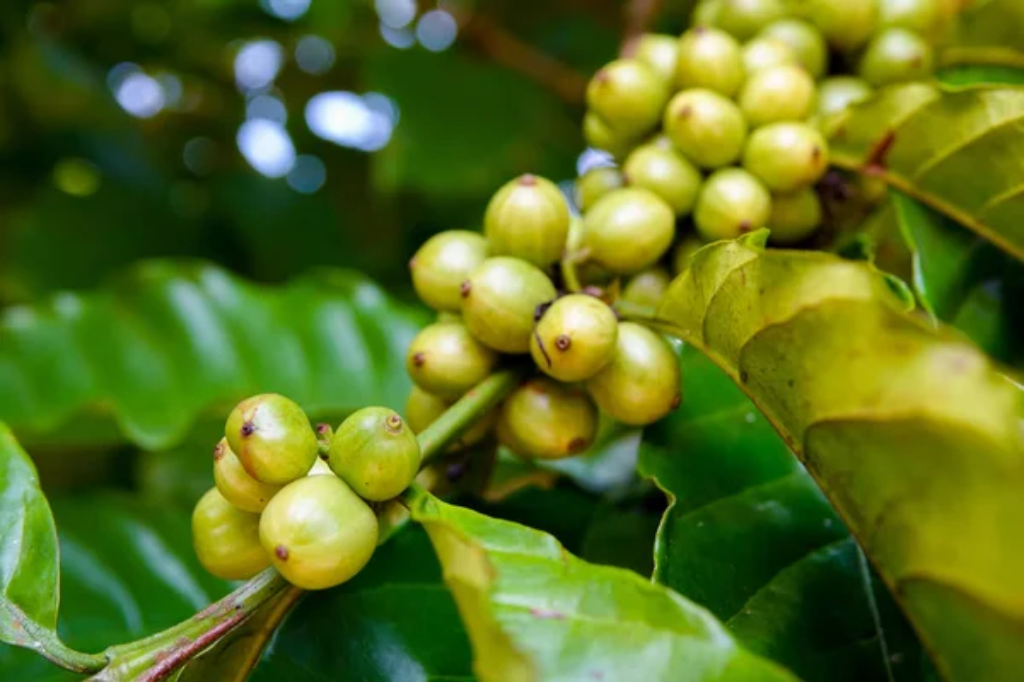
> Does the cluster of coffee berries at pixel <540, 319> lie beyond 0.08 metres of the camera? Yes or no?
yes
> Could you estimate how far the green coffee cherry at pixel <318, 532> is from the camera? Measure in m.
0.163 metres
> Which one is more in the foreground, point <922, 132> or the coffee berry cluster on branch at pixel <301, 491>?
the coffee berry cluster on branch at pixel <301, 491>
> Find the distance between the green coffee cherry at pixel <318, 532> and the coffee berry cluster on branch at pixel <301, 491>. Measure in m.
0.005 metres
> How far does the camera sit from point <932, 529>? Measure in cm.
14.5 centimetres
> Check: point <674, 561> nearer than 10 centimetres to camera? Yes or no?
no
